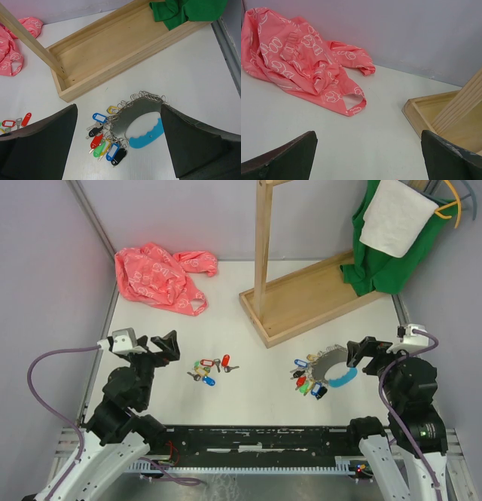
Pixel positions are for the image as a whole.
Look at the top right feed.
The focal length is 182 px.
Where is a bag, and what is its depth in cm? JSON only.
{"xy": [298, 60], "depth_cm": 49.8}
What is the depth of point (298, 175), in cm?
11.0
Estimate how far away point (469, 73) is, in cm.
78.9
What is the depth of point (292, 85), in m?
0.487
